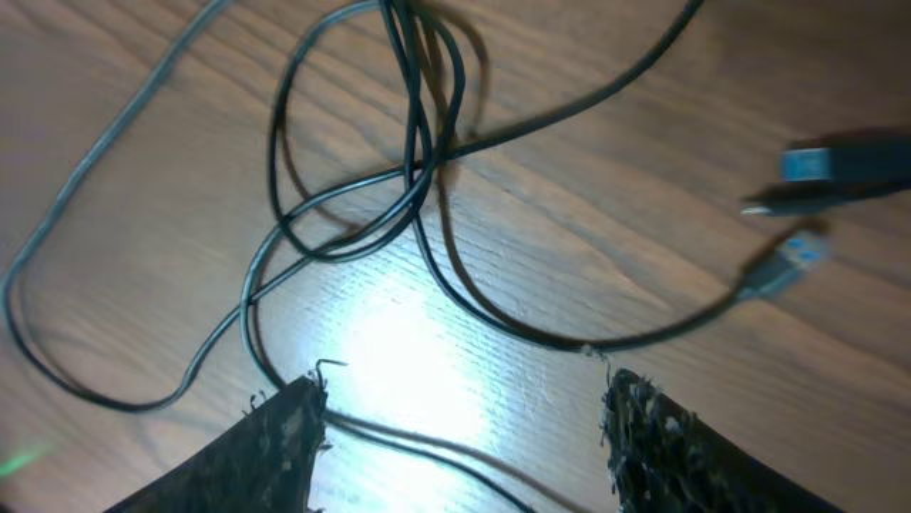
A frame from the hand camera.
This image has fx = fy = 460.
Input: Which way, and how far, should the hand shift sideways to be centered on the small plug at 779,268? Report lengths in centimetres. No need to be exact.
Output: 14 cm right, roughly.
Input: What depth would a depth sensor at the camera report for the small plug at 779,268? Report lengths in centimetres. No need to be exact.
Output: Maybe 19 cm.
